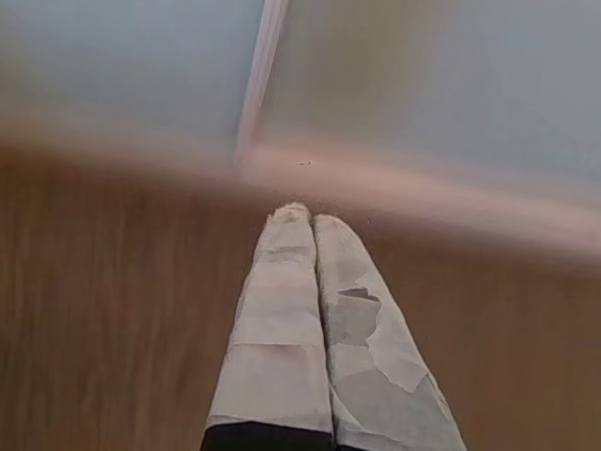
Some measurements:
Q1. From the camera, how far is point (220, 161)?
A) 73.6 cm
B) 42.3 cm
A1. A)

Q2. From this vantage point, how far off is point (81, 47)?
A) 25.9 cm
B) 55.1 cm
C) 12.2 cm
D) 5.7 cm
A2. B)

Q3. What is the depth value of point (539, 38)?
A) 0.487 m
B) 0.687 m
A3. A)

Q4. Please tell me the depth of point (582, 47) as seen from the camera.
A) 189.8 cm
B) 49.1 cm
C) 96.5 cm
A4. B)

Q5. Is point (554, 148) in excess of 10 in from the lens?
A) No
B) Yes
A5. B)

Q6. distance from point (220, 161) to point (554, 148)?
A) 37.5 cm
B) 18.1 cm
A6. A)

